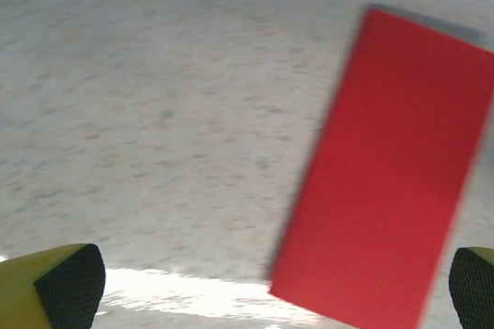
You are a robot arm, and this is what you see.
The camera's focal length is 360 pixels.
the red paper sheet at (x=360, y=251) left/right of gripper: Right.
the red paper sheet range from camera: 22.5cm.
